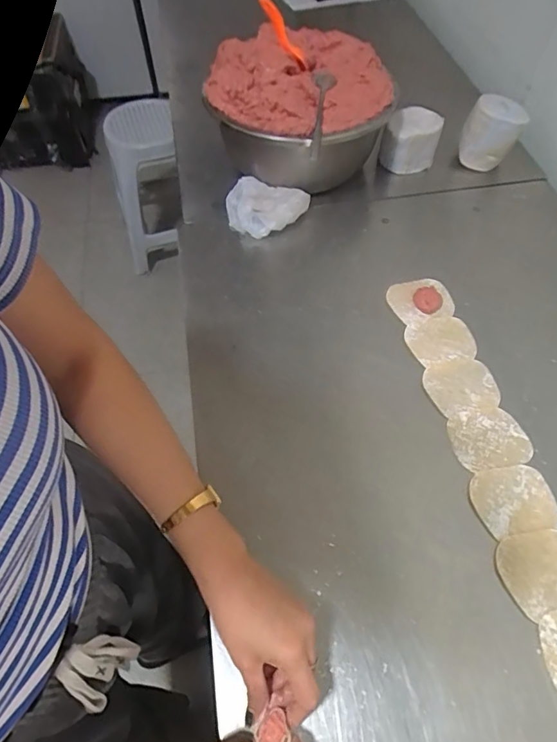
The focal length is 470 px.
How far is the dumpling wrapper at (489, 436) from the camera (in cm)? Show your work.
Edges: (453, 451), (528, 438)
True size ≈ 8.5 cm
Size in the image = √((528 - 453)² + (451 - 438)²) = 76 px
Distance from the camera = focal length · true size / size in the image = 470 · 8.5 / 76 = 52.6 cm
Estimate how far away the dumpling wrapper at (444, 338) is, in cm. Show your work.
Edges: (407, 346), (471, 334)
True size ≈ 8.3 cm
Size in the image = √((471 - 407)² + (346 - 334)²) = 65 px
Distance from the camera = focal length · true size / size in the image = 470 · 8.3 / 65 = 60.0 cm
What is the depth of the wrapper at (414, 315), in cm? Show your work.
Edges: (390, 308), (449, 294)
True size ≈ 8.2 cm
Size in the image = √((449 - 390)² + (308 - 294)²) = 61 px
Distance from the camera = focal length · true size / size in the image = 470 · 8.2 / 61 = 63.2 cm
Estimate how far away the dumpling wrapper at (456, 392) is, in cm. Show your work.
Edges: (426, 392), (493, 377)
True size ≈ 8.2 cm
Size in the image = √((493 - 426)² + (392 - 377)²) = 69 px
Distance from the camera = focal length · true size / size in the image = 470 · 8.2 / 69 = 55.9 cm
